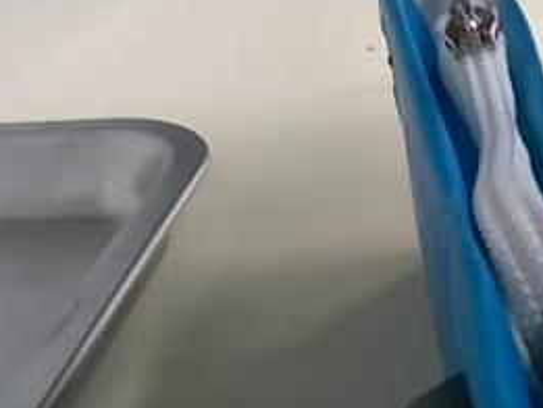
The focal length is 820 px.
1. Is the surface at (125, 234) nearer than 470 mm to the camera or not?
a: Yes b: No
a
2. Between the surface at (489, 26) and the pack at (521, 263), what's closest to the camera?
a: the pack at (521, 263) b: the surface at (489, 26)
a
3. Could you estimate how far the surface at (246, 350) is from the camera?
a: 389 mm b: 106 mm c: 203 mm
c
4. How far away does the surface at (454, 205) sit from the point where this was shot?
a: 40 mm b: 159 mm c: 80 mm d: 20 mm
c
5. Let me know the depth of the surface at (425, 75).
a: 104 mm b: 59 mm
a
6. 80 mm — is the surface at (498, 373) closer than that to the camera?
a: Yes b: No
a
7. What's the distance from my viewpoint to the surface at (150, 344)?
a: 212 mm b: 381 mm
a
